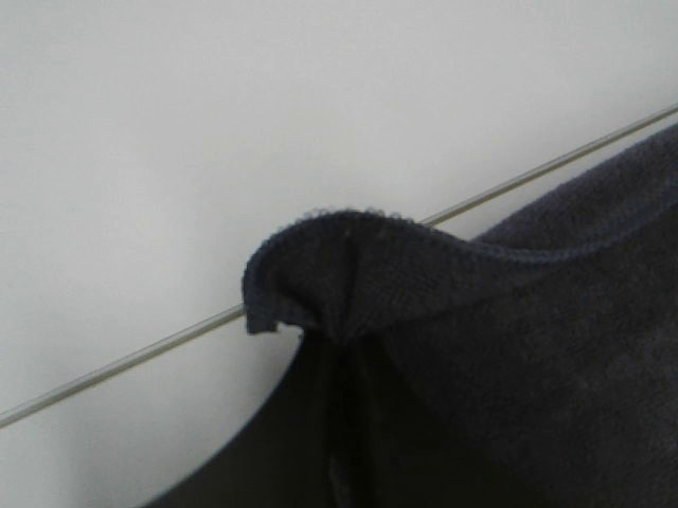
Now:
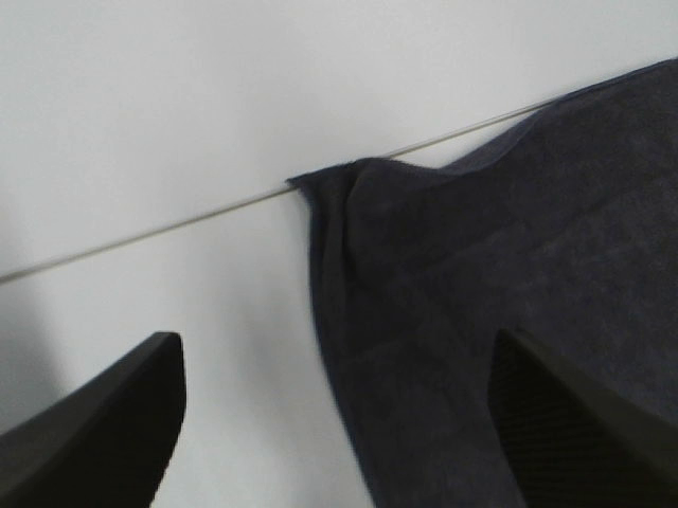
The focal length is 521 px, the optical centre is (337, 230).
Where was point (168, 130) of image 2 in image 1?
[47, 243]
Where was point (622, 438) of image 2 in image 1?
on the gripper
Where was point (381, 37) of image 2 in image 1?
[357, 83]
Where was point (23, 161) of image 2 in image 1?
out of view
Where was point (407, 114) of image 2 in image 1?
[408, 176]
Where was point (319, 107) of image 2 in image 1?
[276, 182]
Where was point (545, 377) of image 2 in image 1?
on the gripper
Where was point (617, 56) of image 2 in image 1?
out of view
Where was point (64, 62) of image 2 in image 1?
out of view
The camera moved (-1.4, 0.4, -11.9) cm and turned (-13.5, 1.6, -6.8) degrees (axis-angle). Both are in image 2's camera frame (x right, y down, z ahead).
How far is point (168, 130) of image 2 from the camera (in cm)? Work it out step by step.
Match in image 1: (47, 243)
Lens distortion: small
Without the rotation = (47, 243) rotated by (13.5, -1.6, 6.8) degrees = (26, 81)
Parallax in x = 26 - 168 = -142 px
Pixels from centre = 26 - 337 = -311 px
Depth = (focal length * move right - pixels from centre * move ahead) / parallax = (521 * (-1.4) - (-311) * (-11.9)) / (-142) = (-729.4 - 3700.9) / (-142) = -4430.3 / (-142) = 31.2 cm
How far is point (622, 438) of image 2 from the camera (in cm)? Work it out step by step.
Match in image 1: it moves with the camera, so can't triangulate
Depth by eye ~ 7.5 cm
